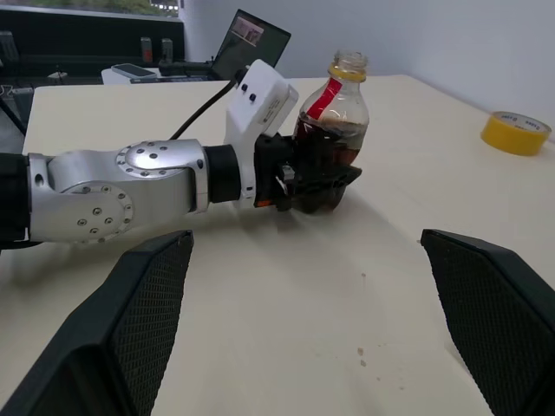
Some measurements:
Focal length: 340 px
- point <218, 64> distance from viewpoint: 1.046 metres.
- far object point <325, 181> vs point <489, 132>: Point <489, 132>.
- lens-to-point <20, 182> distance: 0.215 metres.
- distant one of point <285, 270>, point <471, 114>: Point <471, 114>.
- sensor-to-point <291, 224> distance: 0.342 metres.
- point <489, 132> → point <218, 64> length: 0.775 metres.
